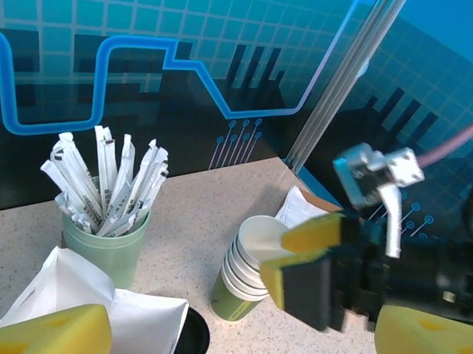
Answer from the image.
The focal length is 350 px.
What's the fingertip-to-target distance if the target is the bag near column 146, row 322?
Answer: The bag near column 146, row 322 is 8.2 in away.
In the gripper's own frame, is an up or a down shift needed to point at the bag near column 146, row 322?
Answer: Shift down.
